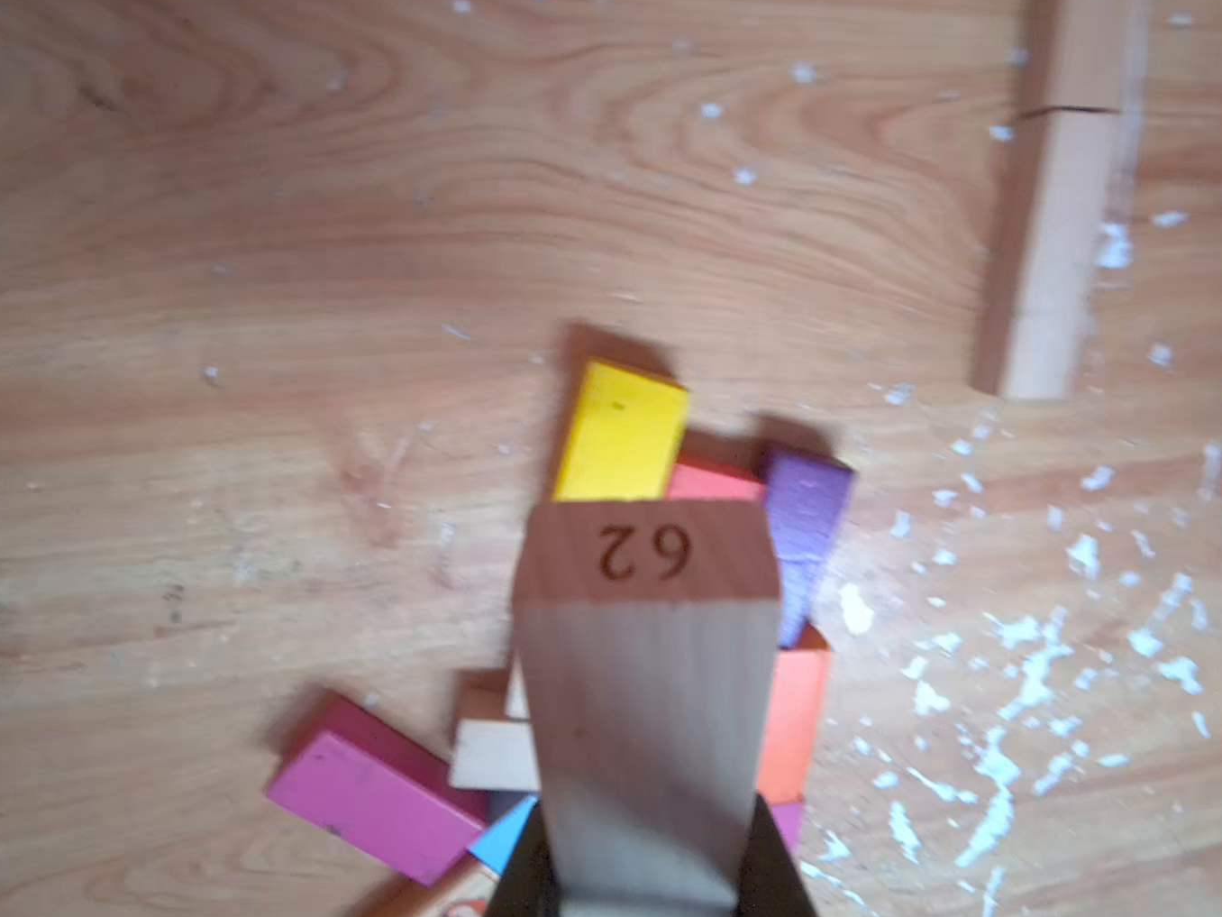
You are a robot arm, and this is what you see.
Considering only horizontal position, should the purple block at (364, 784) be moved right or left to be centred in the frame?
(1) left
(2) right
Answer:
(2)
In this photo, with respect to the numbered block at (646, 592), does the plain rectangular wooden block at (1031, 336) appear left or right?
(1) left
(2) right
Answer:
(2)
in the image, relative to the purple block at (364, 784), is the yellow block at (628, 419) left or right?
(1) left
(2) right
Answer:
(2)
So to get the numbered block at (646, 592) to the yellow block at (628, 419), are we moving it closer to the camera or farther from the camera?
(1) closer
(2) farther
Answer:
(2)
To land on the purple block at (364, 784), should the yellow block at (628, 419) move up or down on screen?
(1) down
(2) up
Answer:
(1)
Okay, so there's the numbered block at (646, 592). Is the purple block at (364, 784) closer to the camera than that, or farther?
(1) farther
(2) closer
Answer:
(1)
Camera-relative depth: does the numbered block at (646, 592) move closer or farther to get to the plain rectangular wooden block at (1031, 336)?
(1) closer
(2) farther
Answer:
(2)
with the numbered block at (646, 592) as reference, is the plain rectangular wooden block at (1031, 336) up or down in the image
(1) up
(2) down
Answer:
(1)
